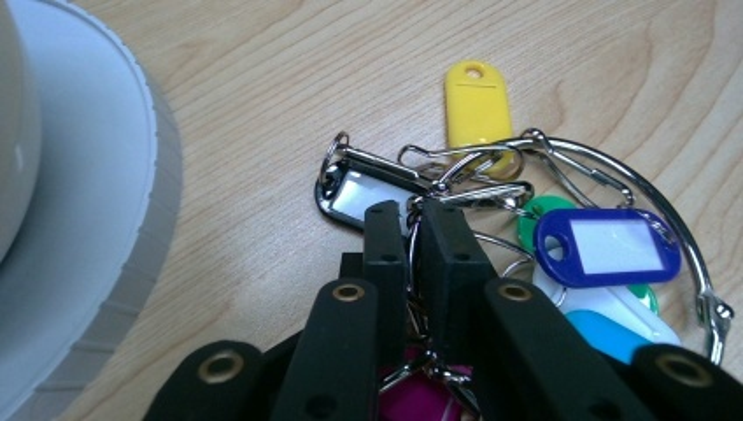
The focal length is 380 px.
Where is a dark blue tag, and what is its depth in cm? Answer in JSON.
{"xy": [608, 244], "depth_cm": 10.2}
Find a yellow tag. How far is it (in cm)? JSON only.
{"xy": [477, 100], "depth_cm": 13.2}
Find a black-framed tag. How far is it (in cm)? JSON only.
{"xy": [354, 193], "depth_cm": 11.8}
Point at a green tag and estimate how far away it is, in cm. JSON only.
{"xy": [537, 216], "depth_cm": 11.3}
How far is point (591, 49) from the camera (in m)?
0.15
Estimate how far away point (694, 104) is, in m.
0.14
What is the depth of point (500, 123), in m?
0.13
